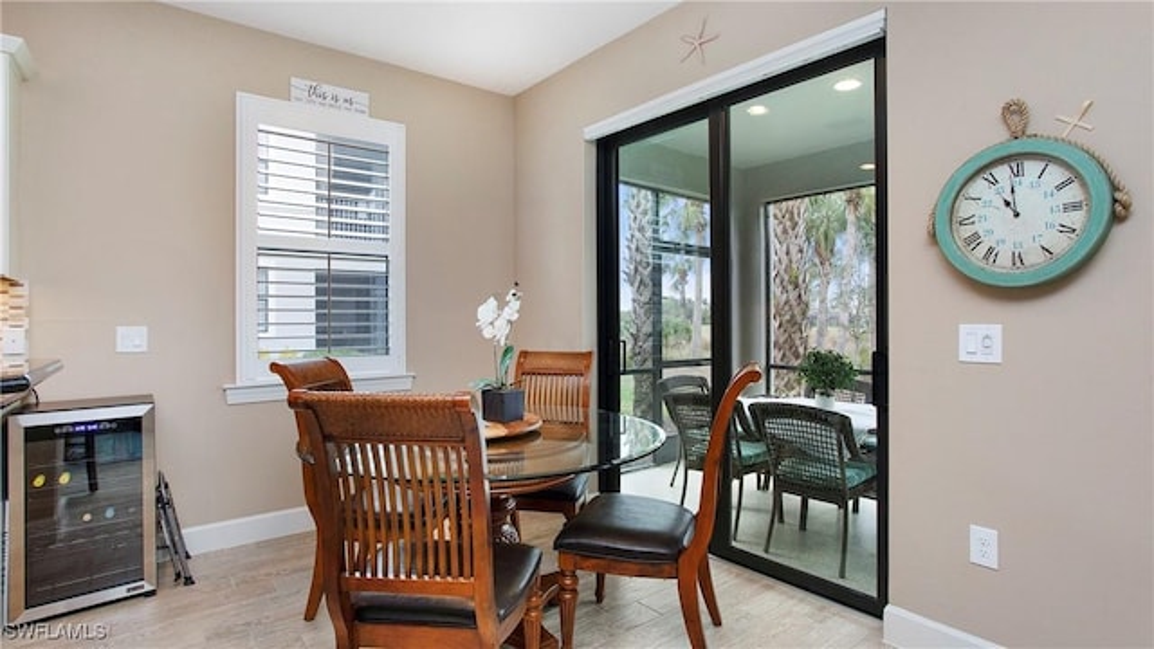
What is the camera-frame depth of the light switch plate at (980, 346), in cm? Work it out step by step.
Edges: (958, 343), (1003, 343)
Actual size parallel to the image plane ≈ 15.1 cm
Size in the image = 1003 - 958 = 45 px
Focal length ≈ 580 px
Depth = focal length * actual size / size in the image = 580 * 15.1 / 45 = 194.6 cm
